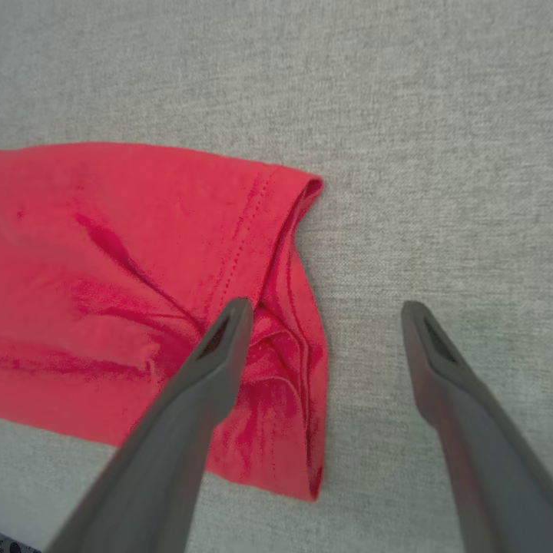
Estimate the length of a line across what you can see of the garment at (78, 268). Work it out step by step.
Physical size ≈ 13.4 cm
Opposite edges: (50, 430), (101, 143)
Size in the image = √((101 − 50)² + (430 − 143)²) = 291 px
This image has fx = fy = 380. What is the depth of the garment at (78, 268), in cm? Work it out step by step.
Distance from the camera = focal length × physical size ÷ size in the image = 380 × 13.4 ÷ 291 = 17.5 cm
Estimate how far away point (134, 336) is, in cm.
15.2
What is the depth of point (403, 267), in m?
0.129
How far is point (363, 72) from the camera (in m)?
0.135
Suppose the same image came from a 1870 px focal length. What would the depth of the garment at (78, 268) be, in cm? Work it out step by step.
Distance from the camera = focal length × physical size ÷ size in the image = 1870 × 13.4 ÷ 291 = 86.1 cm
